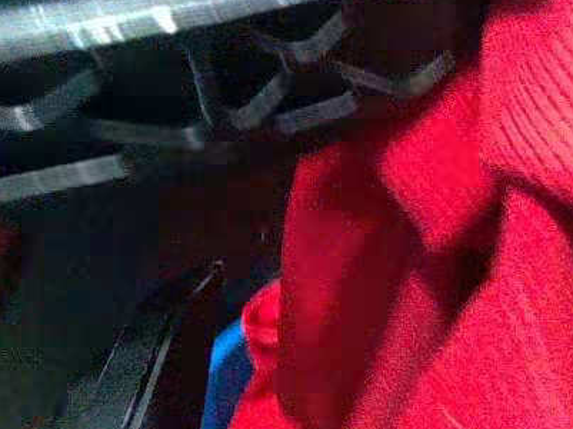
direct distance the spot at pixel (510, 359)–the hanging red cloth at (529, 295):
0.8 cm
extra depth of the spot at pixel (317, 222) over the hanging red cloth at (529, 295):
4.3 cm
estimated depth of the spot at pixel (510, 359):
6.2 cm
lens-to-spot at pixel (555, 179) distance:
5.6 cm
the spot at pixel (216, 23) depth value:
6.2 cm
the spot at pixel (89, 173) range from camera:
6.5 cm
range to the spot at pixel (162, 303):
9.4 cm
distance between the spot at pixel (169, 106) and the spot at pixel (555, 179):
4.2 cm
